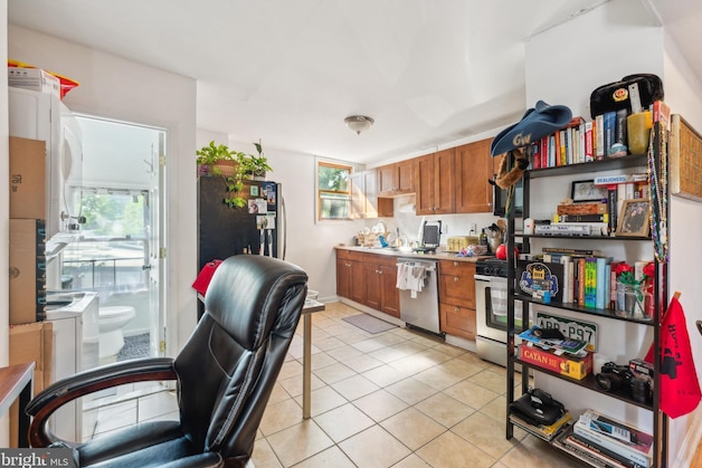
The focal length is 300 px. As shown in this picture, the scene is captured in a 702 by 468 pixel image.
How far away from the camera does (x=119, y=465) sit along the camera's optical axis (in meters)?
1.00

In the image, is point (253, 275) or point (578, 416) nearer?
point (253, 275)

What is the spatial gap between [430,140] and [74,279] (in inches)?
177

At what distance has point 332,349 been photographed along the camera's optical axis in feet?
10.7

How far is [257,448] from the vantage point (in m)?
1.80

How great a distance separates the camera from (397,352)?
3.18m

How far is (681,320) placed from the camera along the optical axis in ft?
4.42

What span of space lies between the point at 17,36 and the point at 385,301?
13.1 feet

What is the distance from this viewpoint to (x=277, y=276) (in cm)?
101

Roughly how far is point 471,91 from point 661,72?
1.35 m

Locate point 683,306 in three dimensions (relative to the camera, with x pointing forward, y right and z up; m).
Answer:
(1.61, 1.78, -0.39)

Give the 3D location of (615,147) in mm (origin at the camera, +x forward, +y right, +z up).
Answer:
(1433, 1251, 407)

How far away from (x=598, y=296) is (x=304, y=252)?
12.8ft

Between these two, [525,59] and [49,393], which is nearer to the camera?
[49,393]

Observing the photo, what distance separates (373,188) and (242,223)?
2.65 meters

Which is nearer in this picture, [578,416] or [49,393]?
[49,393]

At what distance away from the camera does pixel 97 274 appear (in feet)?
11.3

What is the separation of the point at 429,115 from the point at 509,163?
1.60 metres

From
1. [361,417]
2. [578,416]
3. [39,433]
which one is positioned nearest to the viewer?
[39,433]

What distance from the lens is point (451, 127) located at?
11.9ft

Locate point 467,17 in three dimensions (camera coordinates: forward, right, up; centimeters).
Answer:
(177, 68, 126)

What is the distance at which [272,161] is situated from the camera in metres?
4.54

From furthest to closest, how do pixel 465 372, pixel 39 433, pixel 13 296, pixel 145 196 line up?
pixel 145 196 → pixel 465 372 → pixel 13 296 → pixel 39 433
